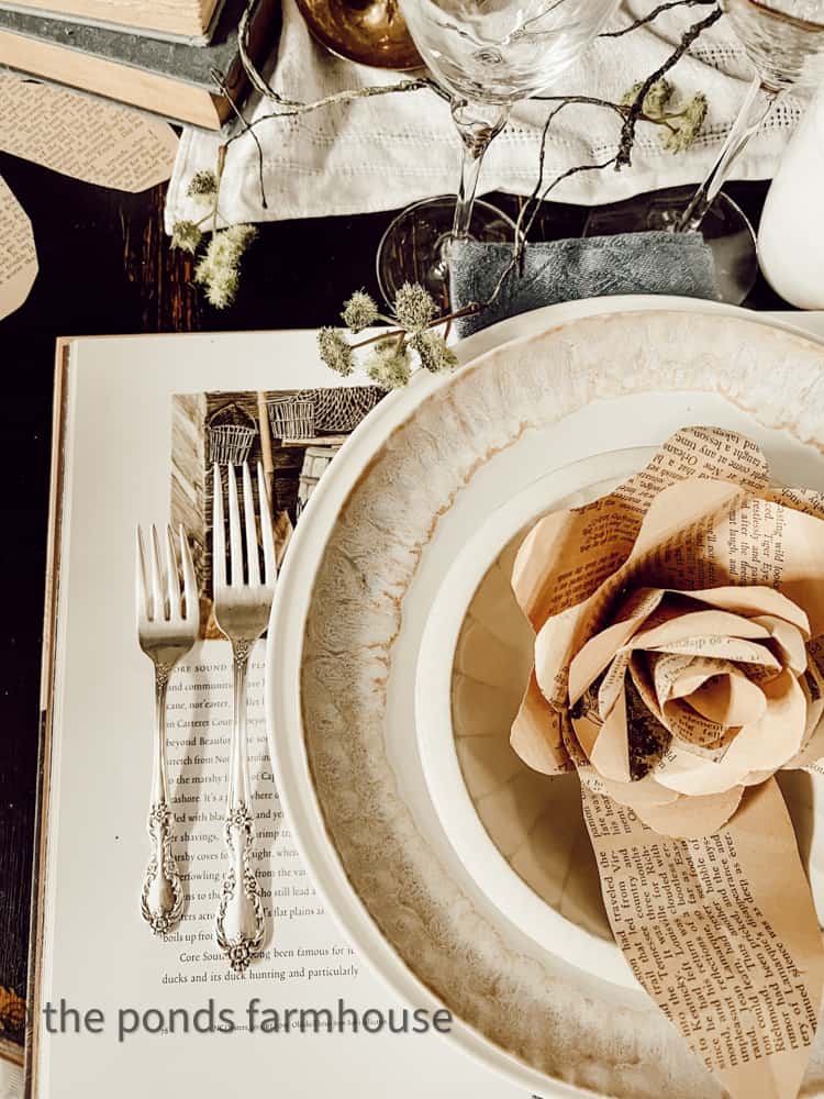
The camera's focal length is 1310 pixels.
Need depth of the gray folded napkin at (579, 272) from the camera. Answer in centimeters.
50.7 cm
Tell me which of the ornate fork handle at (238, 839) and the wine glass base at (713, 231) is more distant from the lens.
The wine glass base
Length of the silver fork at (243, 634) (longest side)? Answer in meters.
0.192 m
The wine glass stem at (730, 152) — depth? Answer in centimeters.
51.3 cm
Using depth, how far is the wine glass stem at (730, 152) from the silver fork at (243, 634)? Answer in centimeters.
26.9 cm
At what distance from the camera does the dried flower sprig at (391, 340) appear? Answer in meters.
0.487 m
